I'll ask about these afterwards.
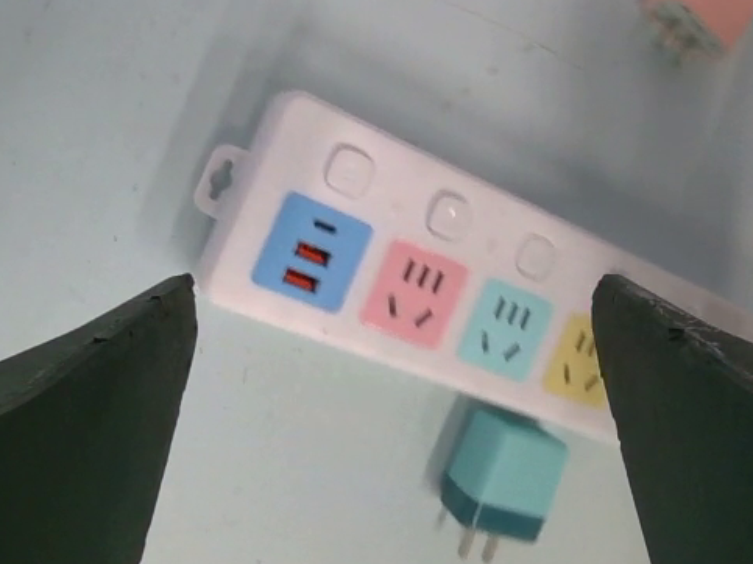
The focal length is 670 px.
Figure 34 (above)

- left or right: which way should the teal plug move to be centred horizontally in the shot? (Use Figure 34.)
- left
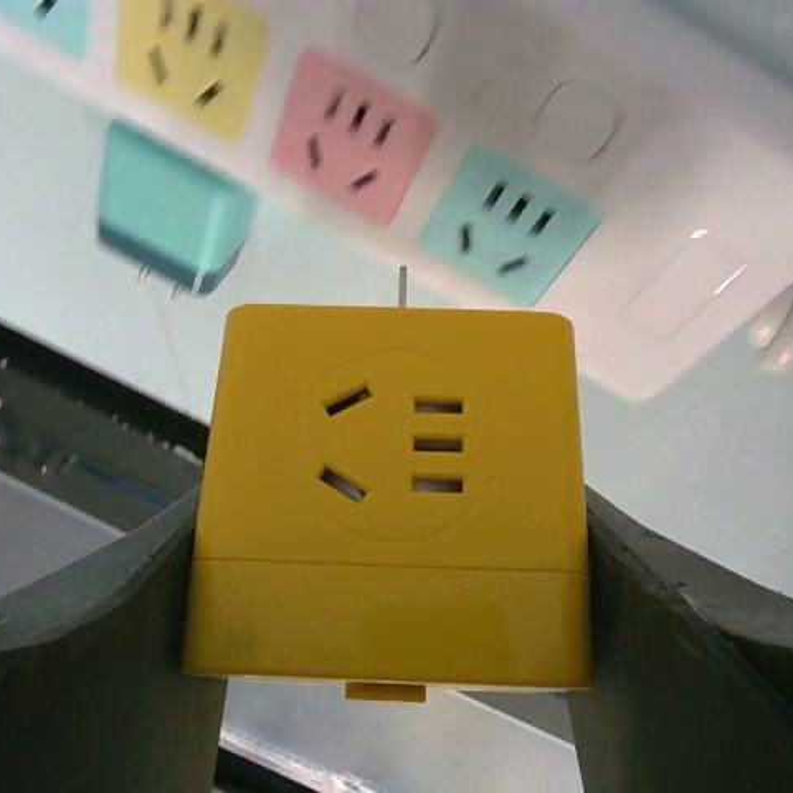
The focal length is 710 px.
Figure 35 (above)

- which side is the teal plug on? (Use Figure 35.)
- left
